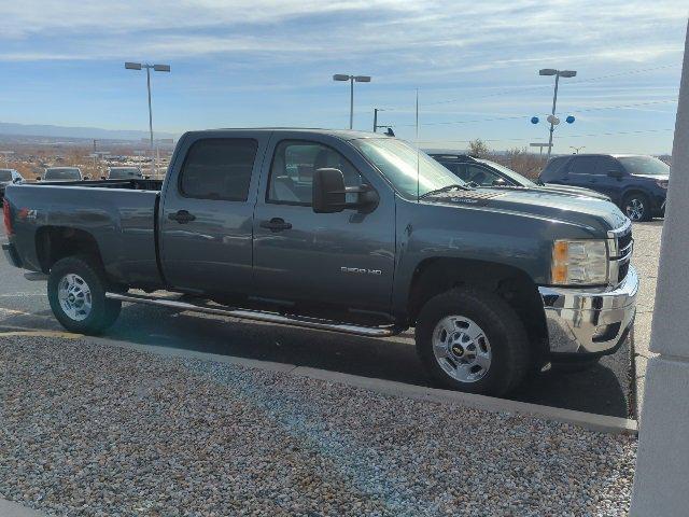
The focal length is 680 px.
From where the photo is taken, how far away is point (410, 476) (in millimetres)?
3555

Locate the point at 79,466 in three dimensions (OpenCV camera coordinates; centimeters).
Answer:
(-143, 113, 370)

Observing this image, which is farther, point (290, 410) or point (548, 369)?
point (548, 369)

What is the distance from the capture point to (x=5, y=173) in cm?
2655

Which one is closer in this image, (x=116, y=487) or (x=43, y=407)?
(x=116, y=487)

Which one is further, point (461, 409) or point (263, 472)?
point (461, 409)

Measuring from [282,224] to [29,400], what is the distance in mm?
2263

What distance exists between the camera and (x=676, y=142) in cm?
247

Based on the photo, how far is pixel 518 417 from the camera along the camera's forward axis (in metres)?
4.28

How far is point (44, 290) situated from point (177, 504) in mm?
7141

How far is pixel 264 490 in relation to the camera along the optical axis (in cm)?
343

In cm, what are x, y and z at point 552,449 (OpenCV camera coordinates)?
(117, 108, 386)

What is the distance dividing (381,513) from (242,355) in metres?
3.32

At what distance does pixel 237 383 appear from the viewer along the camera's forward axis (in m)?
4.93

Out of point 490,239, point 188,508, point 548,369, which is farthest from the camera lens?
point 548,369

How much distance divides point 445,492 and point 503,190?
125 inches

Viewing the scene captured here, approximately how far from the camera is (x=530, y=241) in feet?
15.1

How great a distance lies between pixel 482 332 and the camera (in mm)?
4852

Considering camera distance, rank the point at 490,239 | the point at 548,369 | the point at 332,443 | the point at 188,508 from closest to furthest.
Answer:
the point at 188,508 → the point at 332,443 → the point at 490,239 → the point at 548,369

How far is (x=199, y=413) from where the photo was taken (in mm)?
4391

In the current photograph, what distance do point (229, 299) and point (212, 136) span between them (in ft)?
4.89

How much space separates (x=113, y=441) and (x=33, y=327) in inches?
150

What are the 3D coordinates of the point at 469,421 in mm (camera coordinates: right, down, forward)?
(775, 1008, 4230)
